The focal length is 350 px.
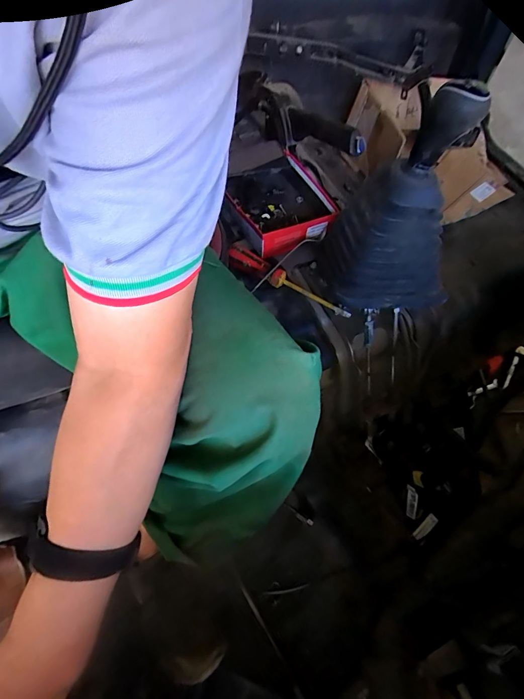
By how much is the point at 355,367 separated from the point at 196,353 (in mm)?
332

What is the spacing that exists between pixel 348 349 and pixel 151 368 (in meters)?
0.360

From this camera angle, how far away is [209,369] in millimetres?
246

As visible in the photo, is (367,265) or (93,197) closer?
(93,197)

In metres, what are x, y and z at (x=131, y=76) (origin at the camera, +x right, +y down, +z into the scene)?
(-0.053, -0.110, 0.142)

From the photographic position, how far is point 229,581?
0.552 meters

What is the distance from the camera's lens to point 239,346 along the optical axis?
0.246 meters

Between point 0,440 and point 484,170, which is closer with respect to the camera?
point 0,440

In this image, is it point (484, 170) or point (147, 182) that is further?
point (484, 170)

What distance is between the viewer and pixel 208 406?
0.798ft

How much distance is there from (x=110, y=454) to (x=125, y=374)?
0.054 metres

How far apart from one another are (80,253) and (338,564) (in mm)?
593

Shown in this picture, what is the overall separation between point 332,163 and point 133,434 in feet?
2.678

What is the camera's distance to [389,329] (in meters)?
0.534

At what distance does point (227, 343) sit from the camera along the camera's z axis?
0.819 ft

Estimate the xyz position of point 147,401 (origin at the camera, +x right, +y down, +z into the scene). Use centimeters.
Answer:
(-7.5, 3.4, 23.2)

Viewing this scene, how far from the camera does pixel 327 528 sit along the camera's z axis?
1.960 feet

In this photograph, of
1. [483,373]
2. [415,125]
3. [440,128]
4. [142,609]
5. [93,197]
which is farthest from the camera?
[415,125]

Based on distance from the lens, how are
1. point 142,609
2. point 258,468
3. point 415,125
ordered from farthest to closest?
point 415,125 → point 142,609 → point 258,468

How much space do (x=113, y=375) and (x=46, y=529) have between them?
12.6cm

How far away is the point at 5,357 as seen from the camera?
0.391 m

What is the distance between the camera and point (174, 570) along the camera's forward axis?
0.496 metres

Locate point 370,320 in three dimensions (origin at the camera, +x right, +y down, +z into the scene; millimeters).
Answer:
(150, -40, 484)
